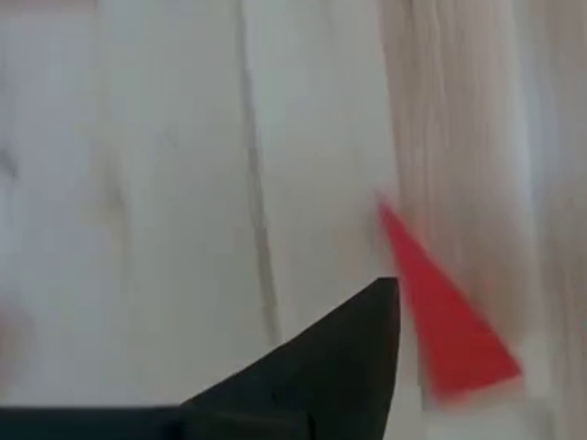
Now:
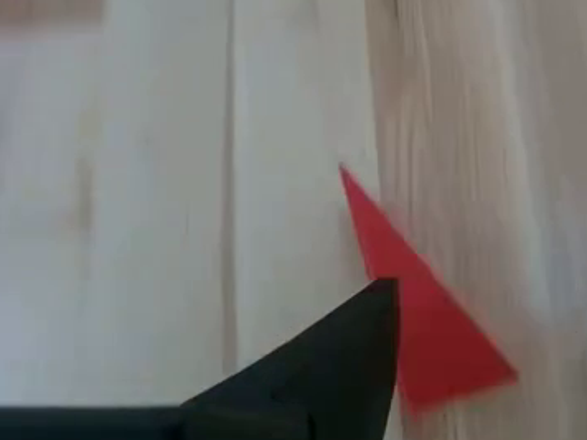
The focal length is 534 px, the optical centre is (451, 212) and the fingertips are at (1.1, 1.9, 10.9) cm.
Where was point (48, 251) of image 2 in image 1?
[86, 243]
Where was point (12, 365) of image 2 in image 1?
[70, 348]
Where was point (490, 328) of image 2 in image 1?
[495, 321]
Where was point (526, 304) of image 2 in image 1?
[525, 301]
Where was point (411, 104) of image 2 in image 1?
[425, 100]
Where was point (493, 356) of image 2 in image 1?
[501, 352]
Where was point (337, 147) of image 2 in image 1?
[358, 151]
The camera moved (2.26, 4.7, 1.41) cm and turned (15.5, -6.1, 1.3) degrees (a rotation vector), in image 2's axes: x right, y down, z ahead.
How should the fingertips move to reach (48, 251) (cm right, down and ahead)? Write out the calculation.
Same point in image 1: (86, 243)
Lens distortion: small
With the camera's turn undone = (86, 243) rotated by (-15.5, 6.1, -1.3) degrees = (150, 395)
Disparity in y = 395 − 251 = 144 px
Pixels from centre = 395 − 212 = 183 px
Depth = (focal length × move down − pixels from centre × move ahead) / disparity = (534 × 4.7 − 183 × 1.41) / 144 = (2509.8 − 258.03) / 144 = 2251.77 / 144 = 15.6 cm
Right of the camera ≈ -12.0 cm
Down from the camera ≈ 1.2 cm
Offset = (right, down, depth) − fingertips = (-12.0, 1.2, 15.6) − (1.1, 1.9, 10.9) = (-13.1, -0.7, 4.7) cm
Would closing now pinch that exact spot? no
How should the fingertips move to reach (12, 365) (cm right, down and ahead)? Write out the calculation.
Same point in image 1: (70, 348)
Lens distortion: small
With the camera's turn undone = (70, 348) rotated by (-15.5, 6.1, -1.3) degrees = (119, 510)
Disparity in y = 510 − 365 = 145 px
Pixels from centre = 510 − 212 = 298 px
Depth = (focal length × move down − pixels from centre × move ahead) / disparity = (534 × 4.7 − 298 × 1.41) / 145 = (2509.8 − 420.18) / 145 = 2089.62 / 145 = 14.4 cm
Right of the camera ≈ -12.0 cm
Down from the camera ≈ 4.2 cm
Offset = (right, down, depth) − fingertips = (-12.0, 4.2, 14.4) − (1.1, 1.9, 10.9) = (-13.1, 2.3, 3.5) cm
Would closing now pinch that exact spot? no
